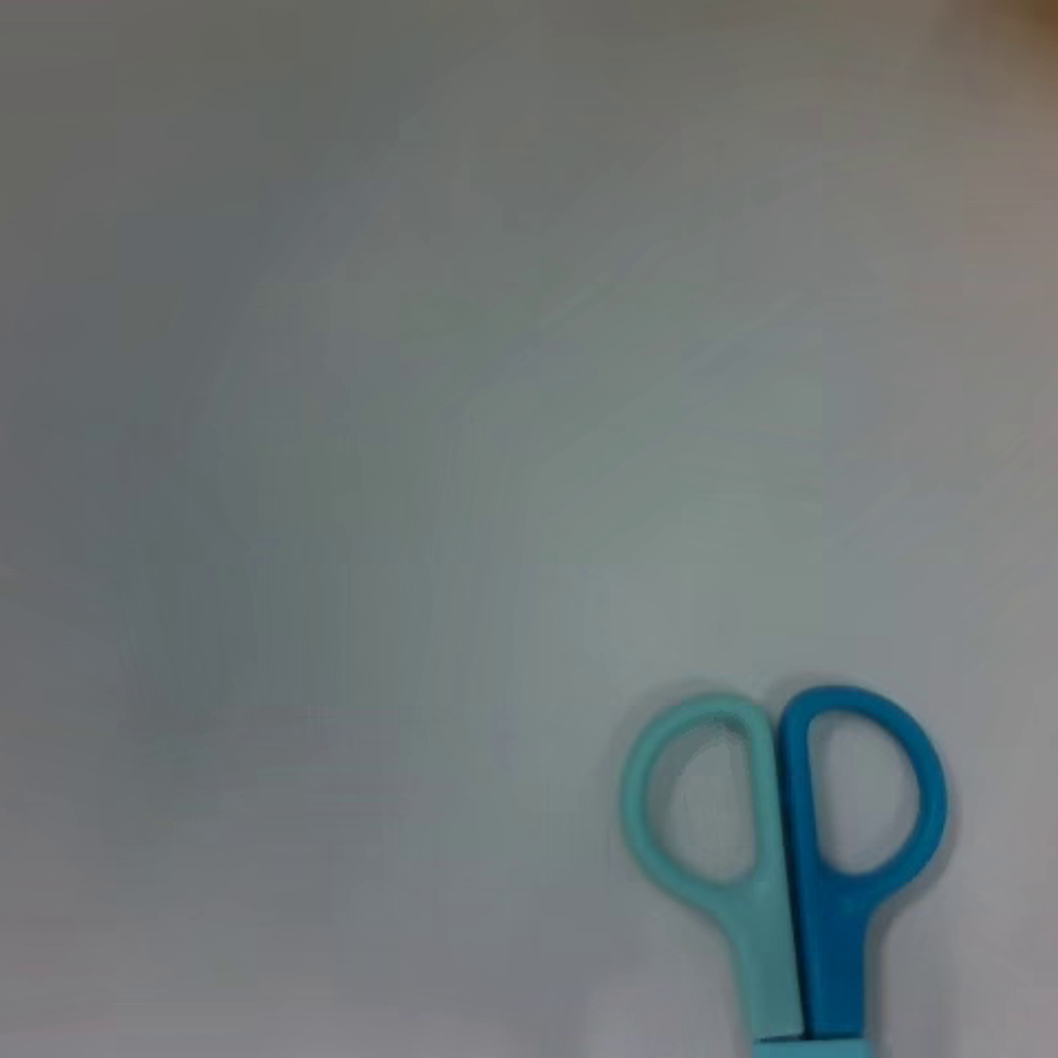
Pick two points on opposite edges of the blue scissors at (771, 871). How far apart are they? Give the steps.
Real size ≈ 4.4 cm
Edge pixels: (644, 871), (918, 871)
Size in pixels = 918 − 644 = 274 px
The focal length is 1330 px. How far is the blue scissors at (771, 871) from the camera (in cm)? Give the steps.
Distance = focal length × real size / size in pixels = 1330 × 4.4 / 274 = 21.4 cm
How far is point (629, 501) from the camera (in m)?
0.231
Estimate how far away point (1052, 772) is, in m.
0.221
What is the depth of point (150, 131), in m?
0.247
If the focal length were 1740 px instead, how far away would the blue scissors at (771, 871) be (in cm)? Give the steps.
Distance = focal length × real size / size in pixels = 1740 × 4.4 / 274 = 27.9 cm
